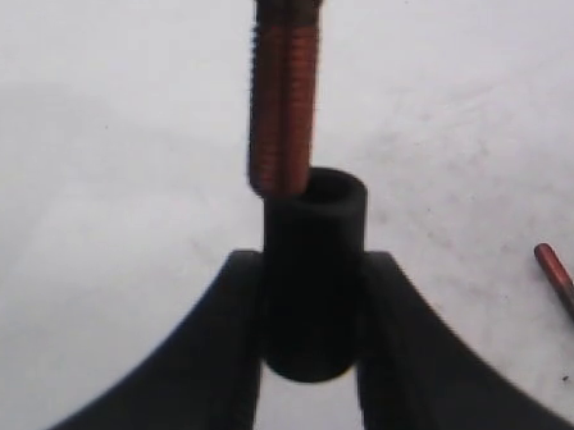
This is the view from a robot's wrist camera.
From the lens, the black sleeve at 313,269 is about 10.3cm away.
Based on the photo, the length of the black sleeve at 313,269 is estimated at 3.7cm.
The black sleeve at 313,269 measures 1.7cm across.
